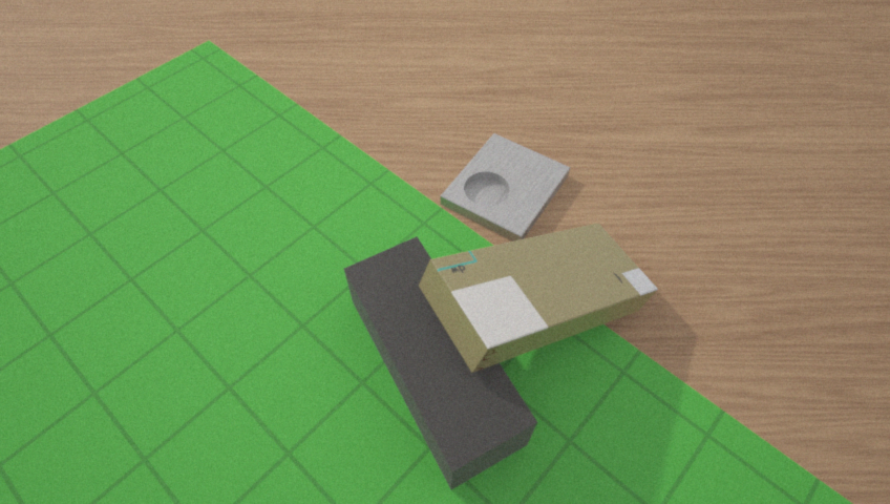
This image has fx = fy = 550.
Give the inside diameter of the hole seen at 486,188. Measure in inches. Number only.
1.0
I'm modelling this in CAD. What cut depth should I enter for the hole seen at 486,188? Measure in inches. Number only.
0.2
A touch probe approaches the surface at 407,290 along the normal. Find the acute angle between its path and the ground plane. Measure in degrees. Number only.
90
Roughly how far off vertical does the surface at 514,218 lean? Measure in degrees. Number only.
90
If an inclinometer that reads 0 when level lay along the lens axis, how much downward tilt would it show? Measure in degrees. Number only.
56
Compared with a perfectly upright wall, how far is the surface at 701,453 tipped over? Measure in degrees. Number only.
90
